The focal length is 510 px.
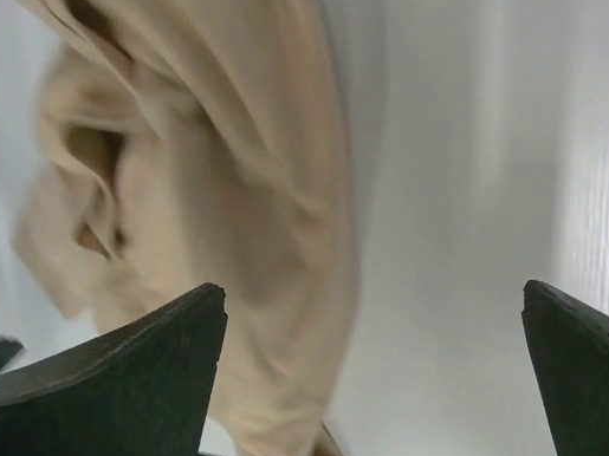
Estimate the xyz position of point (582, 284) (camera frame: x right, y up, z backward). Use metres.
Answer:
(0.121, -0.024, -0.207)

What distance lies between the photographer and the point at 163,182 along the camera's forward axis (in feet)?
0.675

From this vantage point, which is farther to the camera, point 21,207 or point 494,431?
point 21,207

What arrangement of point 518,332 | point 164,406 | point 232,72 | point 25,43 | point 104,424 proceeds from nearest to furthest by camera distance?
point 104,424
point 164,406
point 232,72
point 518,332
point 25,43

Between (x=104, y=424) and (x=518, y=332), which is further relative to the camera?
(x=518, y=332)

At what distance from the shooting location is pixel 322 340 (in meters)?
0.220

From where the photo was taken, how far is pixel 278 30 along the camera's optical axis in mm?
218

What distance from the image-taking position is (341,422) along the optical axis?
269 millimetres

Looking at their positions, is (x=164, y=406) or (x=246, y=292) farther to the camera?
(x=246, y=292)

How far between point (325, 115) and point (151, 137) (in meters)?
0.074

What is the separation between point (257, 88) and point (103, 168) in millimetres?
93

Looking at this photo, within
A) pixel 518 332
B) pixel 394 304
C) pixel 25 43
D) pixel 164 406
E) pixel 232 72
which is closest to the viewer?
pixel 164 406

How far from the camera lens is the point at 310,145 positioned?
0.211m

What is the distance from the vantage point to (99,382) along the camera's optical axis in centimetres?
8.7

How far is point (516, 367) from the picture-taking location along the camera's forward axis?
0.738 feet

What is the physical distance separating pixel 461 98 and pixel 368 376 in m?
0.144

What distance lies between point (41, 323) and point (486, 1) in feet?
1.057

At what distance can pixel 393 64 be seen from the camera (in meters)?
0.227

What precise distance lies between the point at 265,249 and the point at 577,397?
131 millimetres

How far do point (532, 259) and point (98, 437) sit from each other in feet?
0.611

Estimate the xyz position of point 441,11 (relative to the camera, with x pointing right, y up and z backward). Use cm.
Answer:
(5.9, 9.4, -21.5)

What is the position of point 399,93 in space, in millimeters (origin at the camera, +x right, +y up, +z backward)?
(43, 61, -228)

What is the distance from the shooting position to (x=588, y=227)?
202 millimetres
